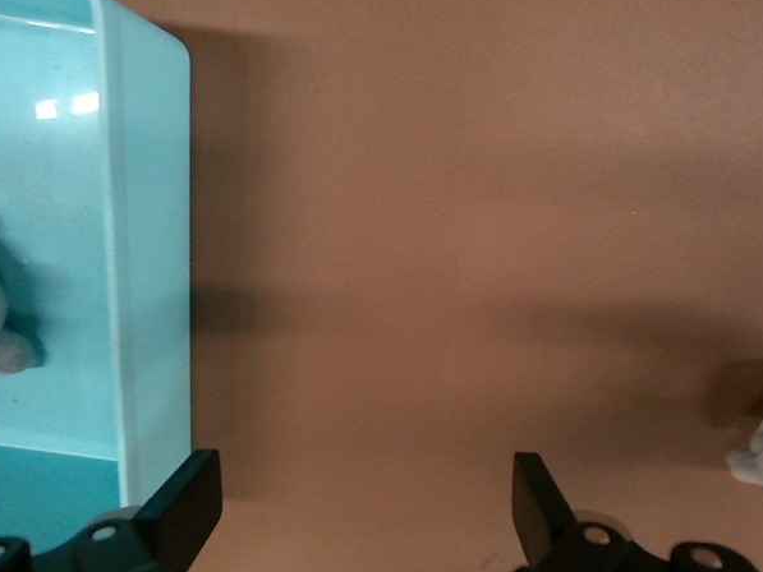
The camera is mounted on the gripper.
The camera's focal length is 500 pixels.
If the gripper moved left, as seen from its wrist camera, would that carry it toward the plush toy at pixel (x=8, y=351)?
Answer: Yes.
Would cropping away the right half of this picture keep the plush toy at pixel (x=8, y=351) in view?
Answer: Yes.
